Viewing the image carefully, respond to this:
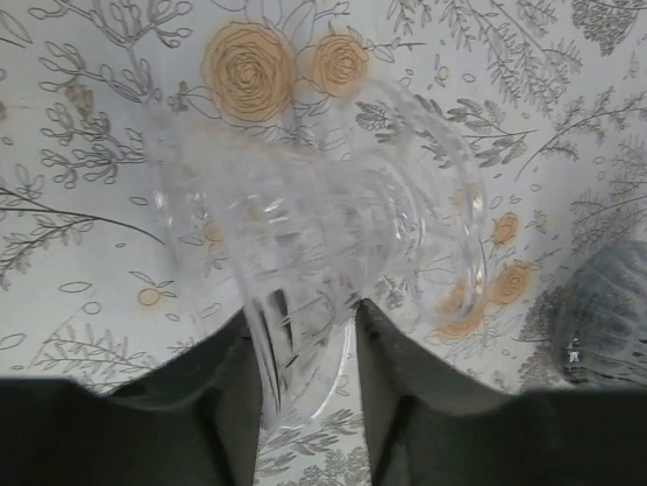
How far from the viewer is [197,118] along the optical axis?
181 mm

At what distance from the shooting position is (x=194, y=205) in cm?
19.0

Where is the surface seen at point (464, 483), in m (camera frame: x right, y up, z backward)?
(0.017, -0.030, -0.055)

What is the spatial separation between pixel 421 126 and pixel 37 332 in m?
0.20

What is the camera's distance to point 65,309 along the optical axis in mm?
180

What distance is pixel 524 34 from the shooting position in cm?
23.8

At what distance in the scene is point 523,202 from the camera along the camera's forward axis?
27.3 centimetres

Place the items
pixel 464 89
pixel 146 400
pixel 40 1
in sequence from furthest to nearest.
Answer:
pixel 464 89 > pixel 40 1 > pixel 146 400

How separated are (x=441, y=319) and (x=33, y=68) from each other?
0.765ft

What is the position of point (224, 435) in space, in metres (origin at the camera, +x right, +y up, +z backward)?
(-0.020, -0.038, -0.088)

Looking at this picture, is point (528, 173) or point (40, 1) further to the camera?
point (528, 173)

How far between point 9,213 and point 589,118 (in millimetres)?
306

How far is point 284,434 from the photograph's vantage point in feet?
0.81

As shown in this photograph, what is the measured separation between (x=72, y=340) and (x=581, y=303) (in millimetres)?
298

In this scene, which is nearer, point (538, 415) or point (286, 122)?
point (538, 415)

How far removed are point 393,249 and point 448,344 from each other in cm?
8.2

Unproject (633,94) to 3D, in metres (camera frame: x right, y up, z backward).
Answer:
(0.196, 0.094, -0.288)

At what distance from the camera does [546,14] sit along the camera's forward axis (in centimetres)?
24.0

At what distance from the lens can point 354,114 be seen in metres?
0.21

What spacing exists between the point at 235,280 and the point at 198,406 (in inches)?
5.40

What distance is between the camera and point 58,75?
0.516 feet

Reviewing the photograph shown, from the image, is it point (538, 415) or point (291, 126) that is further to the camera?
point (291, 126)

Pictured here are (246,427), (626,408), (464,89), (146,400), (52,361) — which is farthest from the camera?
(464,89)
